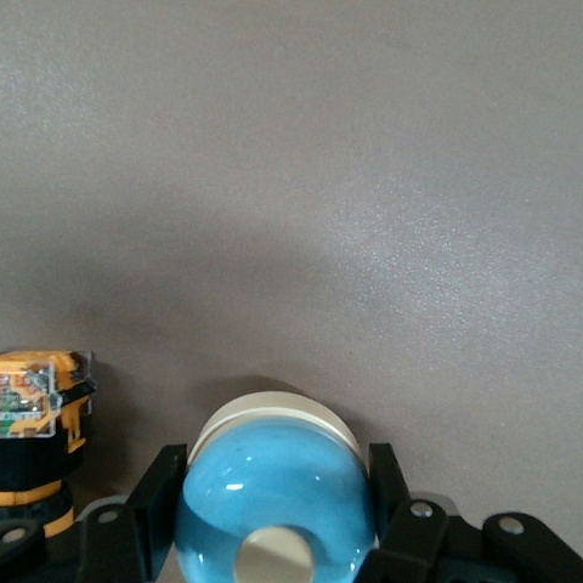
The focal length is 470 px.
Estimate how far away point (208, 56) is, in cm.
16.4
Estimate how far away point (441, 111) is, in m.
0.167
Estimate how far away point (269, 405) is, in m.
0.151
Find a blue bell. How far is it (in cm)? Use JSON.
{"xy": [277, 498], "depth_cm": 12.4}
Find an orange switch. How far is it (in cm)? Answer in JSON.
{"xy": [13, 432], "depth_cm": 14.0}
